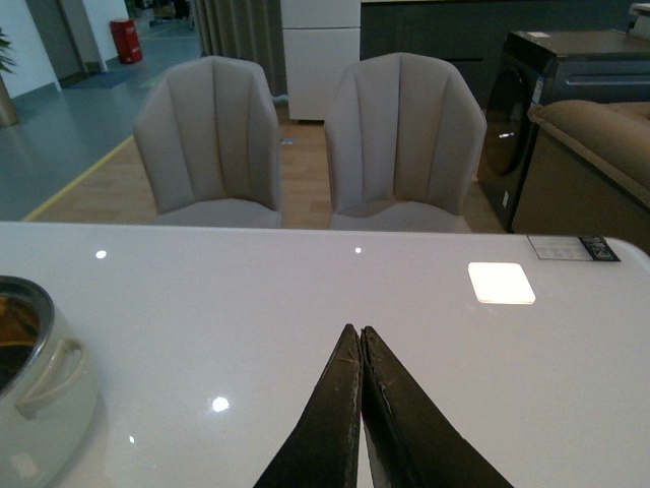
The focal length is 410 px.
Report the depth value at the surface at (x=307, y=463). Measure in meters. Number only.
0.060

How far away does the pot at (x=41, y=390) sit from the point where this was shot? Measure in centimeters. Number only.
35.3

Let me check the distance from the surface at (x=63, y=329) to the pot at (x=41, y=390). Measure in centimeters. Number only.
6.7

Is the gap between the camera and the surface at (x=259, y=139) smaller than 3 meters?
yep

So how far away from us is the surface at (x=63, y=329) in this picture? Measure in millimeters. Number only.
402

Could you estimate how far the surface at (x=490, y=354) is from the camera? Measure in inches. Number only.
21.2

